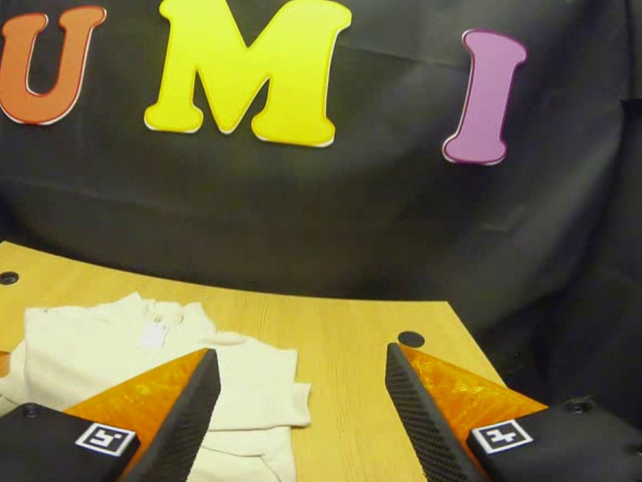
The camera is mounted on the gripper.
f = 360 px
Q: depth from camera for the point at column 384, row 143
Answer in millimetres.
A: Looks like 643 mm.
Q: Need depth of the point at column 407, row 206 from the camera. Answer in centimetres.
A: Around 71.6 cm.
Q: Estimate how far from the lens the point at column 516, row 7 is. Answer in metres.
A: Approximately 0.519 m.
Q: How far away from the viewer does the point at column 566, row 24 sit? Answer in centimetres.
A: The camera is 52.8 cm from the point at column 566, row 24.
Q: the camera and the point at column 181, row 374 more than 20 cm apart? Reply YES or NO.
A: NO
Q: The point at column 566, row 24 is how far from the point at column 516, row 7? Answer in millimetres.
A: Close to 164 mm.
